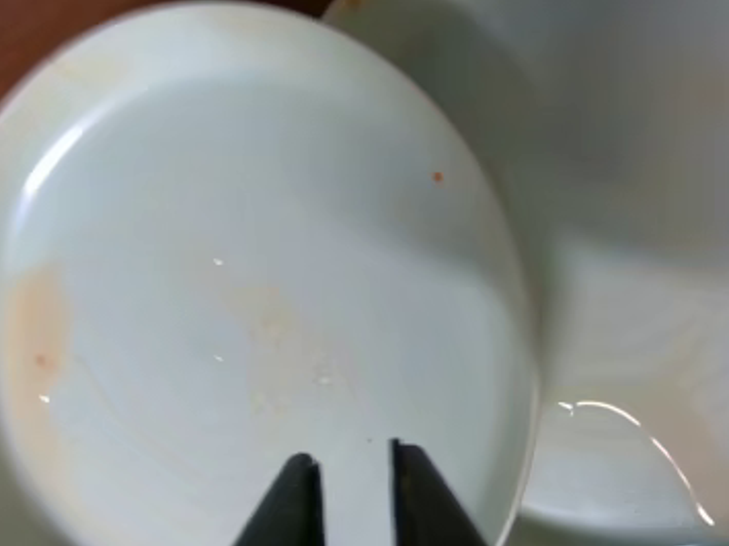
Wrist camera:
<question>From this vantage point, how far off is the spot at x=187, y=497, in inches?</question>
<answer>7.7 inches</answer>
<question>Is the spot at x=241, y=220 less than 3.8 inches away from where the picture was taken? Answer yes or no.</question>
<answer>no</answer>
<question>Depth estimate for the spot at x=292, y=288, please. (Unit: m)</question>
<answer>0.183 metres</answer>
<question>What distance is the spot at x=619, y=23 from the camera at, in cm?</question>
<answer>17.8 centimetres</answer>
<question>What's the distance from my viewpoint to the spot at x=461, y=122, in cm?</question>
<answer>18.8 centimetres</answer>
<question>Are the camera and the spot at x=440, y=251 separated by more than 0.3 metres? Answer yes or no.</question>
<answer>no</answer>
